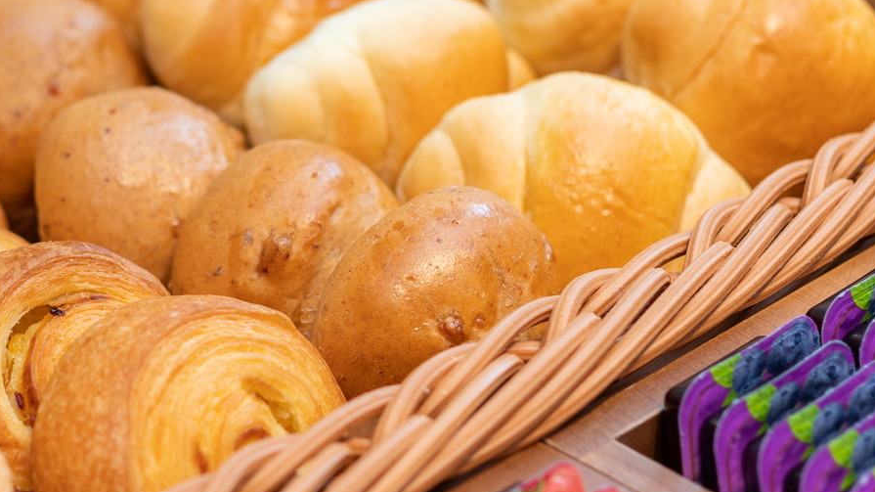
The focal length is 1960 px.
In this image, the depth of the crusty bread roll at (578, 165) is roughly twenty-two inches.
